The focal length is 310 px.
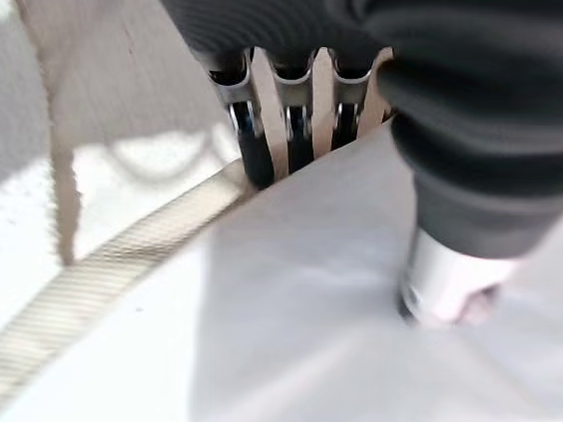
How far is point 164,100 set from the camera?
0.708 feet

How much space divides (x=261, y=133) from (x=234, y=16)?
2.39 inches

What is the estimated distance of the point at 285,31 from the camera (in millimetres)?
75

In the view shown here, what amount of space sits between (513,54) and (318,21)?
0.04 m

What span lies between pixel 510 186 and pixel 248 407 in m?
0.13

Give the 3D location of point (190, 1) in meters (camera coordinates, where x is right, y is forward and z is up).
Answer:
(-0.020, 0.073, 0.047)

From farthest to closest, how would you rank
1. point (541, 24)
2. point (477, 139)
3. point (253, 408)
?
point (253, 408) → point (477, 139) → point (541, 24)

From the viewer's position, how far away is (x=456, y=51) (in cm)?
5.2

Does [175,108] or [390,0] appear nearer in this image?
[390,0]

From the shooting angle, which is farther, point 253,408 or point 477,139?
point 253,408

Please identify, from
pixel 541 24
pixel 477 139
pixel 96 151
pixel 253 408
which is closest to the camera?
pixel 541 24

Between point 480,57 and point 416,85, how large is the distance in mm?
13

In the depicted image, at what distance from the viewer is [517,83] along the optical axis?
0.170 feet

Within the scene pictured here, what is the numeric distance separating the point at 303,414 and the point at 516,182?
0.403 feet

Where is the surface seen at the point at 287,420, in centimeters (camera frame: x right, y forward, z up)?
(0.3, 13.2, -9.0)

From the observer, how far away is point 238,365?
0.440 ft

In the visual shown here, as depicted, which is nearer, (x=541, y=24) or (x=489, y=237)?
(x=541, y=24)

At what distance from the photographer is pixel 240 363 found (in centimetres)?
13.4

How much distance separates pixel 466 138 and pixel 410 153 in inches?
0.52

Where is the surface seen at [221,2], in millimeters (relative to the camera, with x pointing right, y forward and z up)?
(-13, 71, 45)

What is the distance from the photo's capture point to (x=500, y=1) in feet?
0.14

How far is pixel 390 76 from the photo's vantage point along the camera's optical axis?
6.6 centimetres

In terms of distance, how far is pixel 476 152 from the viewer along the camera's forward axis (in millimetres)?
66
